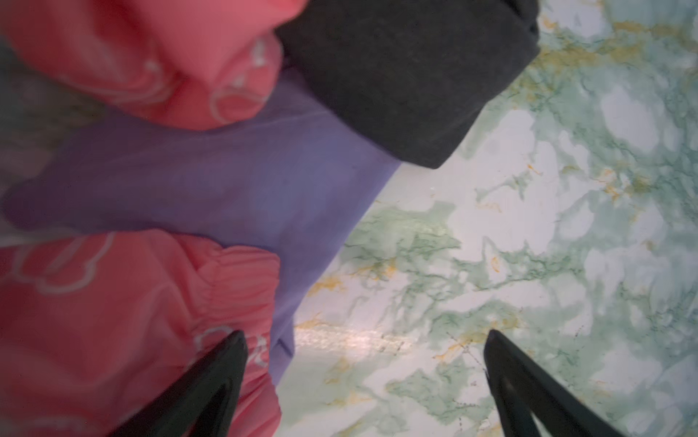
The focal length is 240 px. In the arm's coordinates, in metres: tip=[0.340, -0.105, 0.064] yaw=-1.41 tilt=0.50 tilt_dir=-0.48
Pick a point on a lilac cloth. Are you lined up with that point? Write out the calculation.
Lilac cloth: at (226, 181)
Going straight down, the gripper lands at: (332, 288)
Error right in the image: about -0.048 m
Error up in the image: about 0.058 m
Image right, in the arm's axes = (cos(yaw), sin(yaw)) = (cos(-1.41), sin(-1.41)) = (0.160, -0.987)
Image up, in the arm's axes = (-sin(yaw), cos(yaw)) = (0.987, 0.160)
Move = error right * image right + error up * image up = -0.048 * (0.160, -0.987) + 0.058 * (0.987, 0.160) = (0.050, 0.057) m
Target = tip + move = (0.340, -0.105) + (0.050, 0.057) = (0.390, -0.048) m
Distance to move = sqrt(0.050^2 + 0.057^2) = 0.076 m
Lined up (within 0.02 m)? 0.076 >= 0.02, so no
